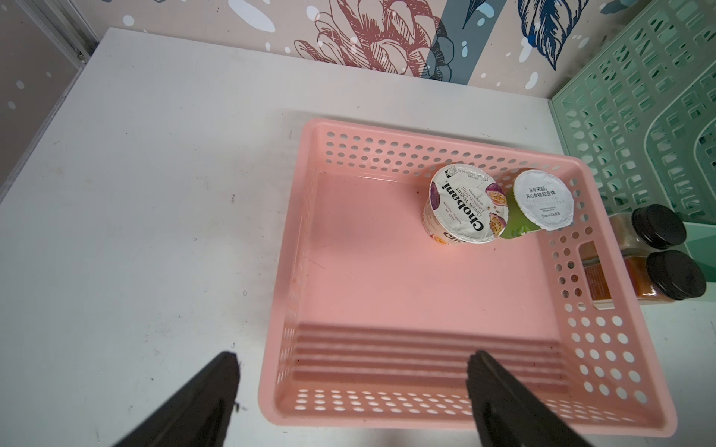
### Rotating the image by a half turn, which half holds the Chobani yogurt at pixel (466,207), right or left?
left

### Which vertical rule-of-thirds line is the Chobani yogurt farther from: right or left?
left

